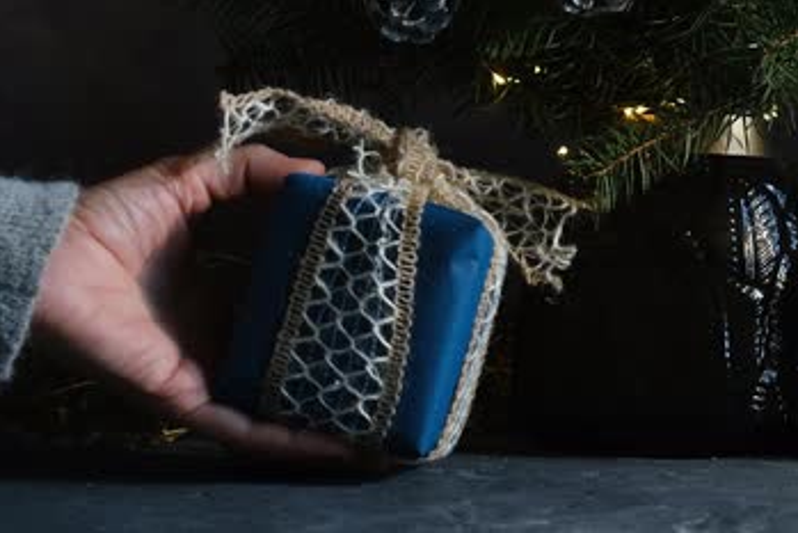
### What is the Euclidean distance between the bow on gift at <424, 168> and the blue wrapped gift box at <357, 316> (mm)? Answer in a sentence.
The direct distance between the bow on gift at <424, 168> and the blue wrapped gift box at <357, 316> works out to 99 millimeters.

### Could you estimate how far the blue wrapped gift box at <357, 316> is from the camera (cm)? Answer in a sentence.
Seen from the camera, the blue wrapped gift box at <357, 316> lies at a depth of 107.5 centimeters.

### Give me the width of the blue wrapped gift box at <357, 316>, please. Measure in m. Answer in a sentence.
The real-world width of the blue wrapped gift box at <357, 316> is close to 0.107 meters.

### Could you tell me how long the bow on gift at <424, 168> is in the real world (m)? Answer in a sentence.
Based on the photo, the length of the bow on gift at <424, 168> is estimated at 0.189 meters.

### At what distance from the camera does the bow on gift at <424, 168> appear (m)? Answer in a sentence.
Looking through the camera, the bow on gift at <424, 168> is about 1.144 meters away.

